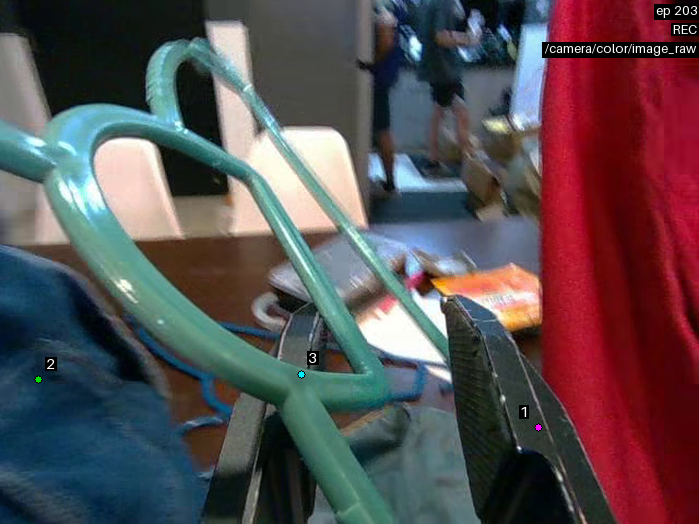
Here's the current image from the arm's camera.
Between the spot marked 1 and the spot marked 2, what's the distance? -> It's about 8.4 inches.
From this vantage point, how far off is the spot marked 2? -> Depth: 7.7 inches.
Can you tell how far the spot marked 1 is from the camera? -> The spot marked 1 sits about 2.7 inches away.
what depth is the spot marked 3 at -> Roughly 2.8 inches.
